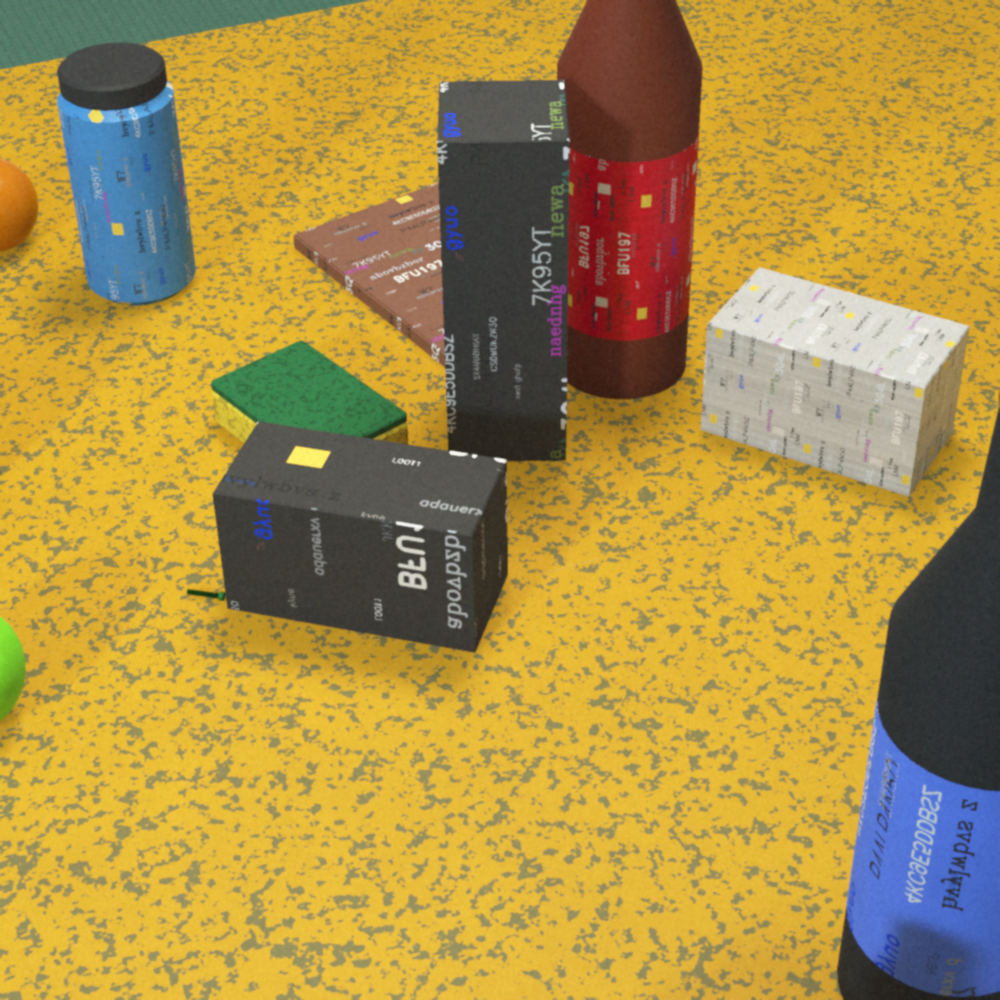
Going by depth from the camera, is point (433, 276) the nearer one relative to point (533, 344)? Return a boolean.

False

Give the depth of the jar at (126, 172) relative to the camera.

~111.9 centimeters.

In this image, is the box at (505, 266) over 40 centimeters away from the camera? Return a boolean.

True

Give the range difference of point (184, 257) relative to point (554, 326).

~17.8 centimeters.

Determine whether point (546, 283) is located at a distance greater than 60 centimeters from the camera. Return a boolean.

True

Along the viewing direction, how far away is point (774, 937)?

~79.5 centimeters.

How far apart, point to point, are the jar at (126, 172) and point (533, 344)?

~28.1 centimeters.

